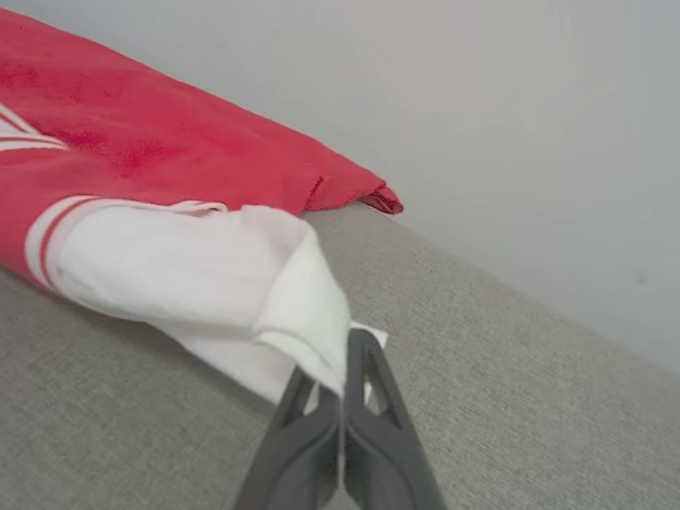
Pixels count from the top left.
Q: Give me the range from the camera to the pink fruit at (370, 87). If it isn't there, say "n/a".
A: n/a
Q: how far away is the garment at (132, 134) from the surface at (530, 304)
If it isn't there, say "n/a".
A: about 9.4 inches
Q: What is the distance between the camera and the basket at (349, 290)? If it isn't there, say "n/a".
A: n/a
